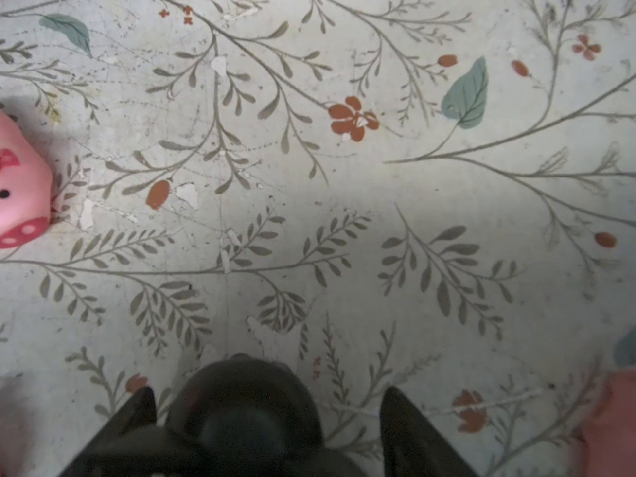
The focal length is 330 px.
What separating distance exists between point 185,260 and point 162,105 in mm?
58

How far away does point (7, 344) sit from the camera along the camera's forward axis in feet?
0.32

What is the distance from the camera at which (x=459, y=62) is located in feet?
0.47

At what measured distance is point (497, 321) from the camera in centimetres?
12.8

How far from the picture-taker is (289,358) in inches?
4.43

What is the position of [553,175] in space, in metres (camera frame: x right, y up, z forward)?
(0.090, 0.024, 0.142)

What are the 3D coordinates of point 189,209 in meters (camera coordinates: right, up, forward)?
(-0.047, 0.010, 0.114)

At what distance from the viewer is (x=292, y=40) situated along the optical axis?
13.3 centimetres

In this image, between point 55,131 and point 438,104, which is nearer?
point 55,131

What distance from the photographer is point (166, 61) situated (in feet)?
0.40

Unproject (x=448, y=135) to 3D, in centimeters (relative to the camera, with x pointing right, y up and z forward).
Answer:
(5.0, 3.9, 13.8)

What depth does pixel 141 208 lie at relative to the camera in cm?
11.1

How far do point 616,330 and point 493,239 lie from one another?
50mm

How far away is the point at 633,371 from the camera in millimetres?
127

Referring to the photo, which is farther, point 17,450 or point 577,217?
point 577,217

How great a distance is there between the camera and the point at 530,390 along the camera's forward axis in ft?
0.41

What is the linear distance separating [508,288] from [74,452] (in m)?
0.15

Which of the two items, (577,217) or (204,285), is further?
(577,217)

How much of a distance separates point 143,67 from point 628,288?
0.20 m

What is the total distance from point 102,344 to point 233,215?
0.06 m

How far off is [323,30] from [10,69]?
127 mm
